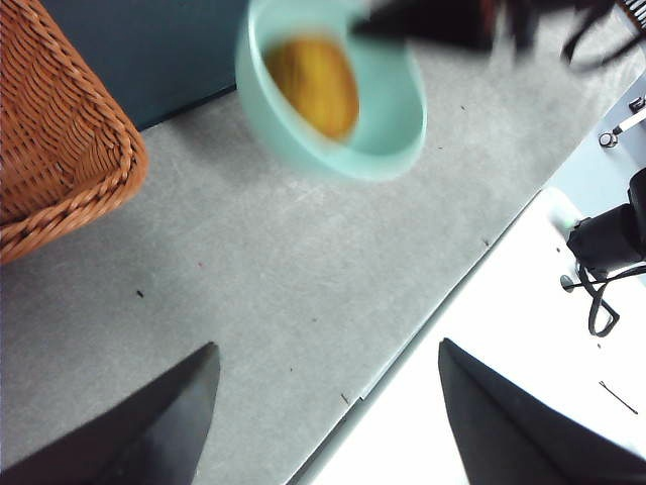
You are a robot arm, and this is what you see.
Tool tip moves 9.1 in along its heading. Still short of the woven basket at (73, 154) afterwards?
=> No.
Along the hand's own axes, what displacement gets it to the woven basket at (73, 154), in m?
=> Left: 0.157 m, up: 0.024 m, forward: 0.176 m.
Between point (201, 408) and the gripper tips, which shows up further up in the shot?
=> The gripper tips.
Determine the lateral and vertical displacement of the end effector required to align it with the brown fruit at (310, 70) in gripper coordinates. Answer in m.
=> Left: 0.015 m, up: 0.072 m.
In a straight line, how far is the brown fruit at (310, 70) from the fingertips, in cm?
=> About 23.6 cm.
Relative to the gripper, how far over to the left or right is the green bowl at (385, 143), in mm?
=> Right: 38 mm.
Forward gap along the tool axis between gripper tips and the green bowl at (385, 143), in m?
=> About 0.231 m.
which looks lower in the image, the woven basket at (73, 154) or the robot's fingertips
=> The robot's fingertips.
